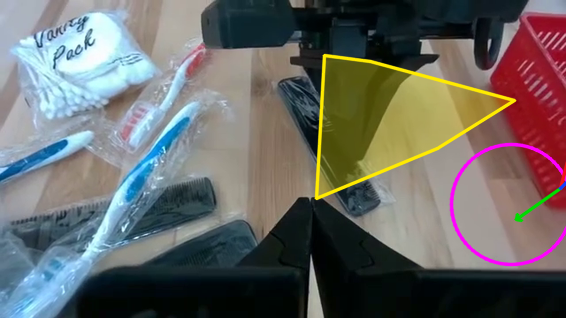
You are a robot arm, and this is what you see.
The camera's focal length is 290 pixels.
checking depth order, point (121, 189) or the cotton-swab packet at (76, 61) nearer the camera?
Point (121, 189)
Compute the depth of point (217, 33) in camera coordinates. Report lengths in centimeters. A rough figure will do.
12 centimetres
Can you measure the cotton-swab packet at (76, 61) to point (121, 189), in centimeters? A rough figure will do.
11 centimetres
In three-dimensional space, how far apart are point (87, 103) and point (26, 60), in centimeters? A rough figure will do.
6 centimetres
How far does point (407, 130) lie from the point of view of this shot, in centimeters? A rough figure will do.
23 centimetres
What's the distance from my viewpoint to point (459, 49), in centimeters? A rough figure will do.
28 centimetres
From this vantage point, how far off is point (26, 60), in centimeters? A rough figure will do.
21 centimetres
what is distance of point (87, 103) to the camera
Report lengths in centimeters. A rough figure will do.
21 centimetres
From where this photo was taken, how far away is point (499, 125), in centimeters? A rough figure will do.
24 centimetres
